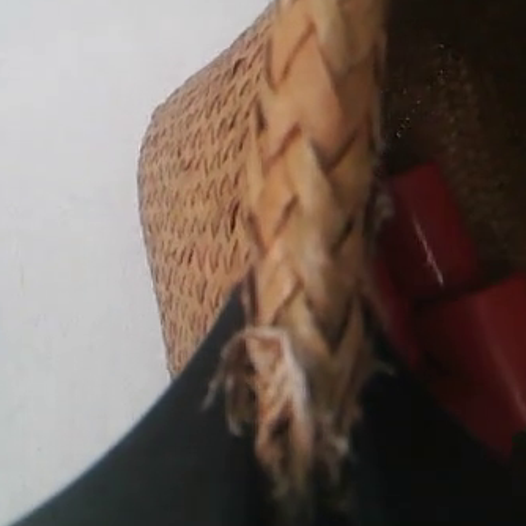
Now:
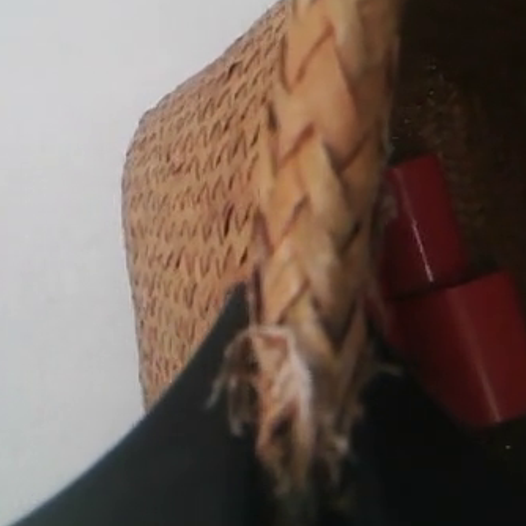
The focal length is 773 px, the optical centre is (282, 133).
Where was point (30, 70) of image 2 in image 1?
[103, 26]
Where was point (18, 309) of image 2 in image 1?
[102, 235]
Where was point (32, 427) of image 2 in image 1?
[121, 339]
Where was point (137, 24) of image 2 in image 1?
out of view
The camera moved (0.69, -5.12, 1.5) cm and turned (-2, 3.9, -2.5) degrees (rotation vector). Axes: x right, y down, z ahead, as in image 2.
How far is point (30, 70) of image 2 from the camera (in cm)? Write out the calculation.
In image 1: (103, 26)
Lens distortion: small
Corrected for the turn = (103, 26) rotated by (2, -3.9, 2.5) degrees = (51, -13)
Shift in y = -13 - 70 = -83 px
Pixels from centre = -13 - 133 = -146 px
Depth = (focal length * move down - pixels from centre * move ahead) / shift = (773 * (-5.12) - (-146) * 1.5) / (-83) = (-3957.76 - (-219)) / (-83) = -3738.76 / (-83) = 45.0 cm
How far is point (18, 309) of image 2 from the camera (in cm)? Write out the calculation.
In image 1: (102, 235)
Lens distortion: small
Corrected for the turn = (102, 235) rotated by (2, -3.9, 2.5) degrees = (43, 200)
Shift in y = 200 - 309 = -109 px
Pixels from centre = 200 - 133 = 67 px
Depth = (focal length * move down - pixels from centre * move ahead) / shift = (773 * (-5.12) - 67 * 1.5) / (-109) = (-3957.76 - 100.5) / (-109) = -4058.26 / (-109) = 37.2 cm
